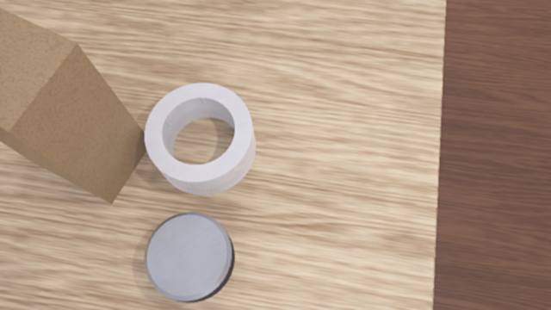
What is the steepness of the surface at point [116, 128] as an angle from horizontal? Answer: about 90°
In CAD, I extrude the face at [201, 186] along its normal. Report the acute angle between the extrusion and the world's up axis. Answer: about 90°
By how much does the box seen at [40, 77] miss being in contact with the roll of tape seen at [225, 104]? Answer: about 0.7 cm
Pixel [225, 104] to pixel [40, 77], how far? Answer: about 19.0 cm
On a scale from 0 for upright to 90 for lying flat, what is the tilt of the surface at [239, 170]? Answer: about 0°
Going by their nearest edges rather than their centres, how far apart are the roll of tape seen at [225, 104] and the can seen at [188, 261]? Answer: about 2.6 cm
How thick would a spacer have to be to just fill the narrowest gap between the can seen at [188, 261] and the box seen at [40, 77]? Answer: about 6.8 cm
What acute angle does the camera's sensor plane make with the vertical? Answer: about 69°
